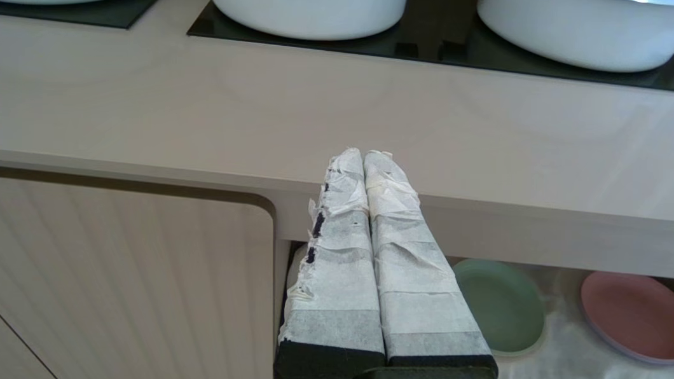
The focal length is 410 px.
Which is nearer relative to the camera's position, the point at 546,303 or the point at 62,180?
the point at 62,180

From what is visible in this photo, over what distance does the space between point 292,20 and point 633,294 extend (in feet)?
2.759

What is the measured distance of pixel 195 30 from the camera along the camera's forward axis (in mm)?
583

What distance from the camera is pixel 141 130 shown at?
421mm

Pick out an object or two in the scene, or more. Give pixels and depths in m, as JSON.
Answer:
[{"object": "pink plate", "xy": [639, 318], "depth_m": 0.801}, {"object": "green plate", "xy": [502, 304], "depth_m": 0.802}]

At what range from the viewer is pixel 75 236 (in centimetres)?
45.5

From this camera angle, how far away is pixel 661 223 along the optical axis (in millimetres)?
410

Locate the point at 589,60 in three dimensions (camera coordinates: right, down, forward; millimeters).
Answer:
(366, -186, 604)

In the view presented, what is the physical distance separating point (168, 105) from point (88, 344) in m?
0.437

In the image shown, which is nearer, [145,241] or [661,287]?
[145,241]

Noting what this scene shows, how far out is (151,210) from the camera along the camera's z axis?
417mm

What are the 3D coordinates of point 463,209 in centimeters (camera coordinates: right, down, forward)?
(12.3, 1.9, 40.5)

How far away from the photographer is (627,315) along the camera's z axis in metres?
0.808

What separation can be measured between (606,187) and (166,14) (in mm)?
623

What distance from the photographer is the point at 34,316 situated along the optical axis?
592 millimetres

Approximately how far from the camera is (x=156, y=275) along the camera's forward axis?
493mm

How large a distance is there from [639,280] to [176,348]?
2.883 ft

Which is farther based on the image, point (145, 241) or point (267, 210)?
point (145, 241)
